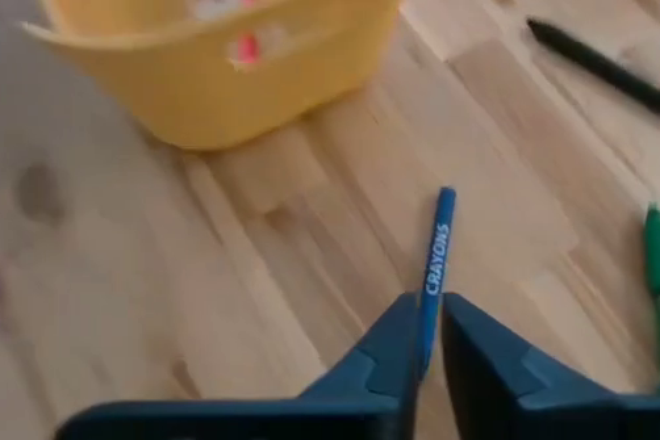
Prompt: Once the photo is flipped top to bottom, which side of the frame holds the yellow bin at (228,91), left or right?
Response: Left

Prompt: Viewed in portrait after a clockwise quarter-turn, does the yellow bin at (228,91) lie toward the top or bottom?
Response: Top

